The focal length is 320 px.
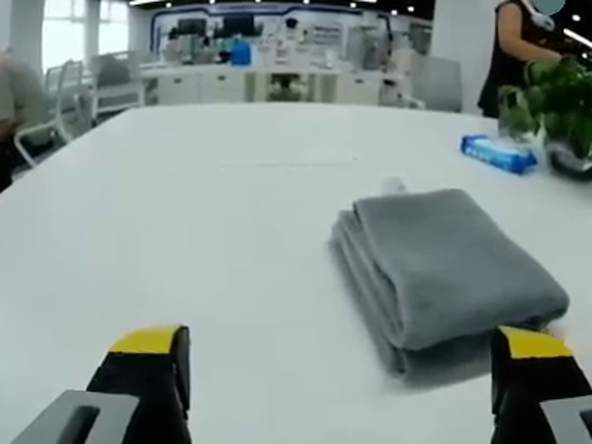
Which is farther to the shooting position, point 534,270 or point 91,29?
point 91,29

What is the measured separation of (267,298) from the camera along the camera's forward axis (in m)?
0.264

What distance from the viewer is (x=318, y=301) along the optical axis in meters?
0.260

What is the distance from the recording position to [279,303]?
0.259 metres

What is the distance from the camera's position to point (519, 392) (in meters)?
0.063

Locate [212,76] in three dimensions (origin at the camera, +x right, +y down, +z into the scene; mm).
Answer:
(-732, -1197, 2405)

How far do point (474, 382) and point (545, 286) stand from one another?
100 mm

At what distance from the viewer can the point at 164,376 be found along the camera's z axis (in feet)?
0.260

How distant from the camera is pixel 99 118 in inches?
84.01

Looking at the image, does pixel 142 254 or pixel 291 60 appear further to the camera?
pixel 291 60

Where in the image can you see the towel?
(448, 274)

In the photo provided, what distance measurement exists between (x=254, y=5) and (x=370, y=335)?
639.3 centimetres

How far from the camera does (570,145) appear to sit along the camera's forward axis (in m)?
0.477

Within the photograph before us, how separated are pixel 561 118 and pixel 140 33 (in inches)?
267.42

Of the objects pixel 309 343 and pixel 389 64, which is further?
pixel 389 64

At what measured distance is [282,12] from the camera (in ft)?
16.350

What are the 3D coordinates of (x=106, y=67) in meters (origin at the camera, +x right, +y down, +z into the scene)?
(-1.635, -1.228, 2.075)

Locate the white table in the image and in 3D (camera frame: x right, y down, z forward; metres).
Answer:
(191, 212), at (-0.135, -0.011, 0.393)

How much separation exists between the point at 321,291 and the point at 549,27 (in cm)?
186.5
